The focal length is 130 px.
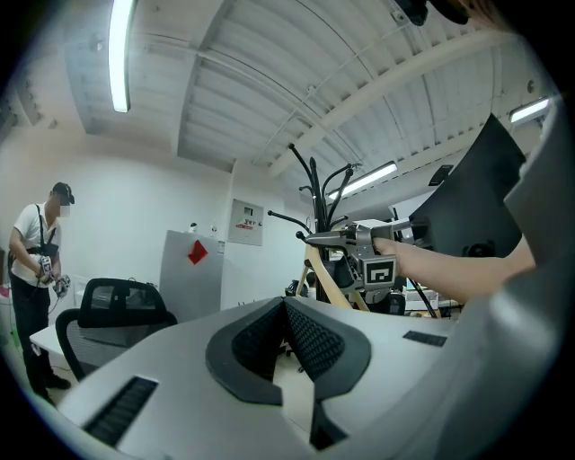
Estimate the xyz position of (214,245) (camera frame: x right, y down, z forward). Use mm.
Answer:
(-643, 182, 1147)

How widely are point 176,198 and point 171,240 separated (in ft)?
2.867

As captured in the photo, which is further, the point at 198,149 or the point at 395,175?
the point at 395,175

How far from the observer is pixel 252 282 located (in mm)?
1652

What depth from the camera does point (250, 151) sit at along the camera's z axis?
1897 millimetres

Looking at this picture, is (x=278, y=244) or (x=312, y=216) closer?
(x=278, y=244)

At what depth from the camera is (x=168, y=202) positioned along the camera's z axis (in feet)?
4.451

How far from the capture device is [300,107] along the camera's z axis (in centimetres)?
120.4

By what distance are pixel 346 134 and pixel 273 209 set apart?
1.563 metres

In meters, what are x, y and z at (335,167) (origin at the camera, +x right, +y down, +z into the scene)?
(0.906, -1.047, 2.246)

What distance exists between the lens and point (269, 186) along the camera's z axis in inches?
88.60

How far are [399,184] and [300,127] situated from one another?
2386 millimetres

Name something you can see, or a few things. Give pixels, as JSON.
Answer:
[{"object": "hanger", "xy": [334, 286]}]

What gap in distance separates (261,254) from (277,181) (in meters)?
1.354

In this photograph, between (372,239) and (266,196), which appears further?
(266,196)

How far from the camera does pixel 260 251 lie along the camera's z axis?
183.9 centimetres

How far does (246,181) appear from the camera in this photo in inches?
78.23

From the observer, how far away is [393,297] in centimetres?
76.8
